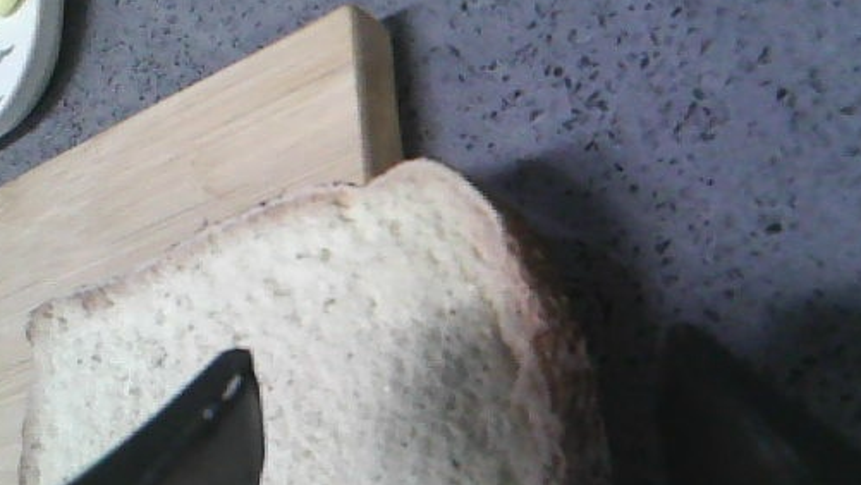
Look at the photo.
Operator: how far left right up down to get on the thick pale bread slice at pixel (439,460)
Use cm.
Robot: left by 0.5; down by 2.5
